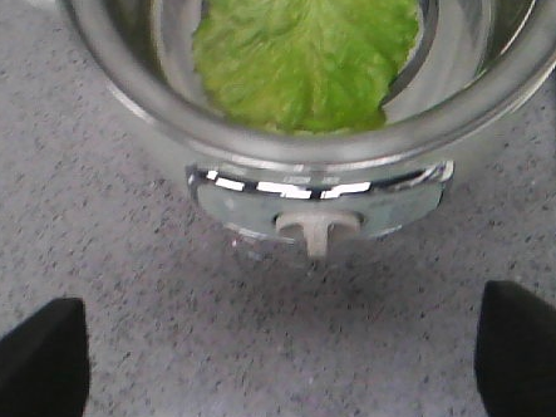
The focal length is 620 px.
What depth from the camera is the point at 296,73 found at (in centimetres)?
28.9

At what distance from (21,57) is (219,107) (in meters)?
0.192

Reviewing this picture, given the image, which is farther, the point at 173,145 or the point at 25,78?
the point at 25,78

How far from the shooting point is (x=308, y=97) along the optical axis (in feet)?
0.935

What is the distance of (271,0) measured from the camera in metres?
0.311

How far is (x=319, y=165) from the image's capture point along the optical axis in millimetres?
241

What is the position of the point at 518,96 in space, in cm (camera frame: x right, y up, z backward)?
(9.3, 4.3, -23.9)

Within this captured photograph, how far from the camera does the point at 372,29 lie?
0.294 m

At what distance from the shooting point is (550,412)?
95mm

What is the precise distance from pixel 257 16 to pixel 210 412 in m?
0.215

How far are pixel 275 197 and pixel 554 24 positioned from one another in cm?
13.2

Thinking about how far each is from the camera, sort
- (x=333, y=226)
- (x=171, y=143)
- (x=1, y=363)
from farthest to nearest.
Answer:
(x=333, y=226), (x=171, y=143), (x=1, y=363)

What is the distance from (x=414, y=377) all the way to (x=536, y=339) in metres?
0.263

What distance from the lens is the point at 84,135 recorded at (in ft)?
1.298

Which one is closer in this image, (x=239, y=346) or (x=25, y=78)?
(x=239, y=346)

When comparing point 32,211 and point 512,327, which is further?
point 32,211

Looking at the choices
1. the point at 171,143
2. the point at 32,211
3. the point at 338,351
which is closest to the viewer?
the point at 171,143

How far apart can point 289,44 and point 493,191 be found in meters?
0.156

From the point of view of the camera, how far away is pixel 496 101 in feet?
0.787

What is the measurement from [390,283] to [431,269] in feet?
0.080

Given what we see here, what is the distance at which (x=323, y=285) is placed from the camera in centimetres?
36.2

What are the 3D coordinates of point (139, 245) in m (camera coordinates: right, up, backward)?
(-0.083, -0.022, -0.377)

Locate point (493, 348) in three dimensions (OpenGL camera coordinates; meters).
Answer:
(0.039, -0.025, -0.114)
